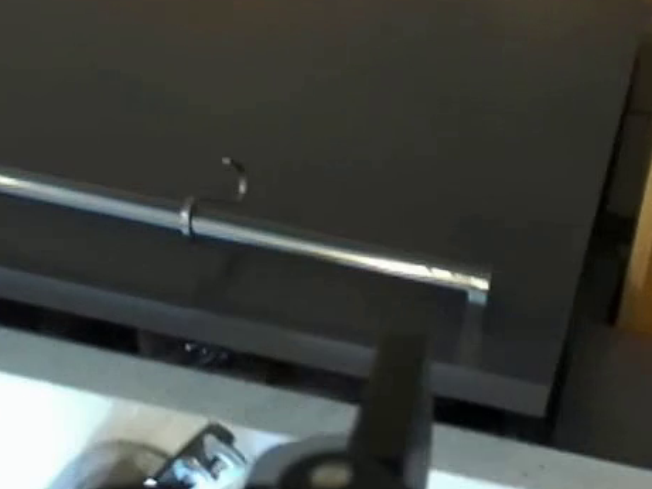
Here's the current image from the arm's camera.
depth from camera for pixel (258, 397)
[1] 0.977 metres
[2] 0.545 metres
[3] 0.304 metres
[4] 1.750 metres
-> [2] 0.545 metres
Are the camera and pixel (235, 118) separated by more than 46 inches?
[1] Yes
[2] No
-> [2] No
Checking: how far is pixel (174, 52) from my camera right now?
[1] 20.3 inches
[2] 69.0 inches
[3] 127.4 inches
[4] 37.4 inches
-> [4] 37.4 inches
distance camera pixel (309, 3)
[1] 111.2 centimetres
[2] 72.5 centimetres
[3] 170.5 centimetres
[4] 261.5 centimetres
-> [1] 111.2 centimetres
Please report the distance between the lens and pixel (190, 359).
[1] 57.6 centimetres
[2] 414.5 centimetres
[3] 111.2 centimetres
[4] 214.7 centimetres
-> [1] 57.6 centimetres
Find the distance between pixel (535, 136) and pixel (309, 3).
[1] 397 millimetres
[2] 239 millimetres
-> [1] 397 millimetres
